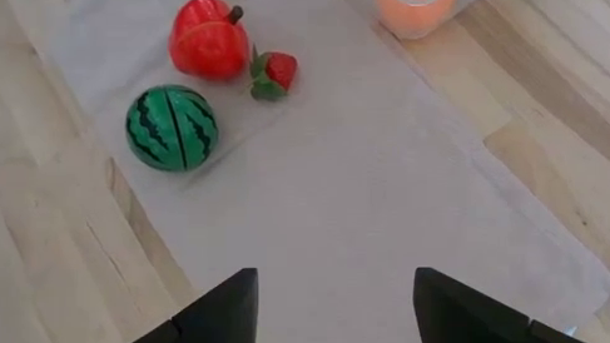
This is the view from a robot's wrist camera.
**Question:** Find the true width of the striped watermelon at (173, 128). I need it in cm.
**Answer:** 6.0 cm

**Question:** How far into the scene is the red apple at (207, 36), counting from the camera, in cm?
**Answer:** 28.4 cm

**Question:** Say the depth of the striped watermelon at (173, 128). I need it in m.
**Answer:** 0.267 m

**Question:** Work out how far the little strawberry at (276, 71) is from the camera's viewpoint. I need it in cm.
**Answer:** 29.6 cm

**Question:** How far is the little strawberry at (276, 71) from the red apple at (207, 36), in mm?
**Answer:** 53 mm

